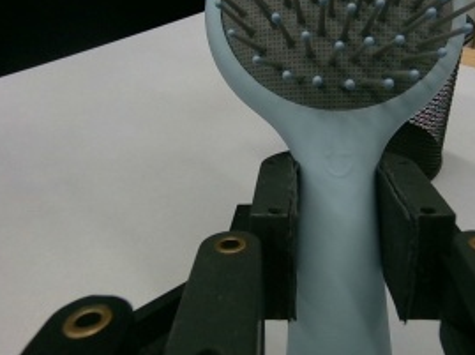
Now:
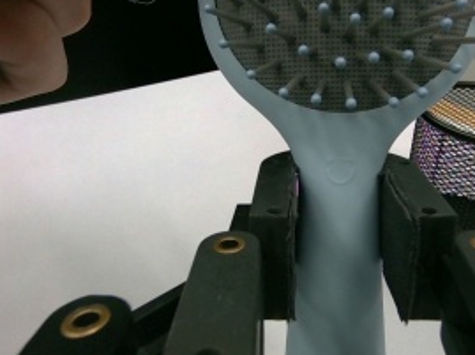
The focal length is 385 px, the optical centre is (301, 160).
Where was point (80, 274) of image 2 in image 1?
[16, 237]
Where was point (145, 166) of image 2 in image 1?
[81, 130]
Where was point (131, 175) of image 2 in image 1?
[67, 140]
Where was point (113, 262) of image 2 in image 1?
[49, 222]
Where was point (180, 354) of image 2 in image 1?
on the gripper
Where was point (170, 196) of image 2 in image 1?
[105, 155]
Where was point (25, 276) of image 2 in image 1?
out of view
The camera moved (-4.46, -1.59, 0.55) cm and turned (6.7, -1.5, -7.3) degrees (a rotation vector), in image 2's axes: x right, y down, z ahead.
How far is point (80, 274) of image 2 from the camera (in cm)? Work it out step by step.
Same point in image 1: (16, 237)
Lens distortion: small
With the camera's turn undone = (16, 237) rotated by (-6.7, 1.5, 7.3) degrees = (14, 246)
Parallax in x = 14 - 80 = -66 px
Pixels from centre = 14 - 301 = -287 px
Depth = (focal length * move right - pixels from centre * move ahead) / parallax = (385 * (-4.46) - (-287) * 0.55) / (-66) = (-1717.1 - (-157.85)) / (-66) = -1559.25 / (-66) = 23.6 cm
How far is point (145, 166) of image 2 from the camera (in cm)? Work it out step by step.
Same point in image 1: (81, 130)
Lens distortion: small
With the camera's turn undone = (81, 130) rotated by (-6.7, 1.5, 7.3) degrees = (98, 149)
Parallax in x = 98 - 145 = -47 px
Pixels from centre = 98 - 301 = -203 px
Depth = (focal length * move right - pixels from centre * move ahead) / parallax = (385 * (-4.46) - (-203) * 0.55) / (-47) = (-1717.1 - (-111.65)) / (-47) = -1605.45 / (-47) = 34.2 cm
